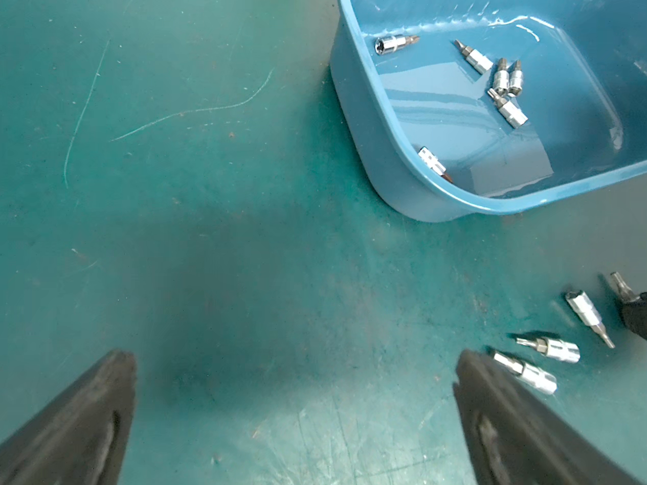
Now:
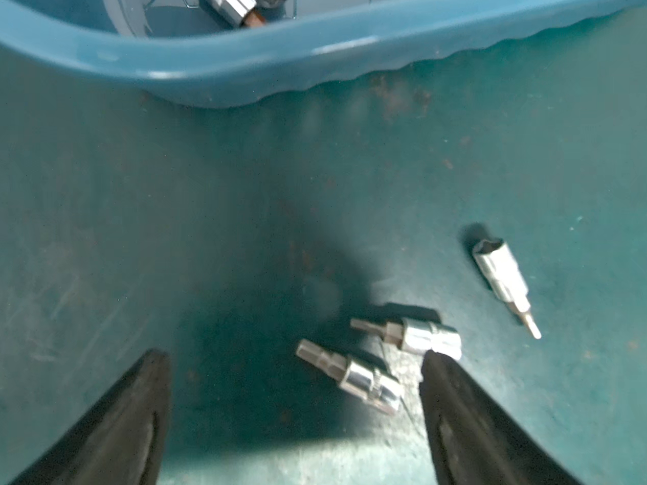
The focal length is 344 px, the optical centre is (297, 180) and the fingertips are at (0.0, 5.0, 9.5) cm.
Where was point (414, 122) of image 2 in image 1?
[518, 228]
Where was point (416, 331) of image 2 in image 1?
[553, 343]
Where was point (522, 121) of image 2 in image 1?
[570, 229]
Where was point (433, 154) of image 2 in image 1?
[532, 245]
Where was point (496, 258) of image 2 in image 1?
[580, 300]
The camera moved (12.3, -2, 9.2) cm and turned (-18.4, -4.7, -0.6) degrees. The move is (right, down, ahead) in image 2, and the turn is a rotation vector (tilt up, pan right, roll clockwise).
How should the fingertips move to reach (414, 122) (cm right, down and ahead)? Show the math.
Match in image 1: (518, 228)
Lens distortion: small
With the camera's turn undone = (518, 228) rotated by (18.4, 4.7, 0.6) degrees = (562, 119)
Parallax in x = 562 - 414 = 148 px
Pixels from centre = 562 - 297 = 265 px
Depth = (focal length * move right - pixels from centre * move ahead) / parallax = (344 * 12.3 - 265 * 9.2) / 148 = (4231.2 - 2438) / 148 = 1793.2 / 148 = 12.1 cm
Right of the camera = (x - centre x) * depth / focal length = (414 - 297) * 12.1 / 344 = 4.1 cm
Down from the camera = (y - centre y) * depth / focal length = (122 - 180) * 12.1 / 344 = -2.0 cm
From the fingertips = (right, down, depth) - fingertips = (4.1, -2.0, 12.1) - (0.0, 5.0, 9.5) = (4.1, -7.0, 2.6) cm
Between the fingers? no
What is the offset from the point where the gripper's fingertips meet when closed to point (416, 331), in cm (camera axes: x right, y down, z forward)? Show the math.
Match in image 1: (553, 343)
Lens distortion: small
With the camera's turn undone = (553, 343) rotated by (18.4, 4.7, 0.6) degrees = (571, 230)
Parallax in x = 571 - 416 = 155 px
Pixels from centre = 571 - 297 = 274 px
Depth = (focal length * move right - pixels from centre * move ahead) / parallax = (344 * 12.3 - 274 * 9.2) / 155 = (4231.2 - 2520.8) / 155 = 1710.4 / 155 = 11.0 cm
Right of the camera: about 3.8 cm
Down from the camera: about 4.5 cm
From the fingertips = (right, down, depth) - fingertips = (3.8, 4.5, 11.0) - (0.0, 5.0, 9.5) = (3.8, -0.5, 1.5) cm
Between the fingers? no
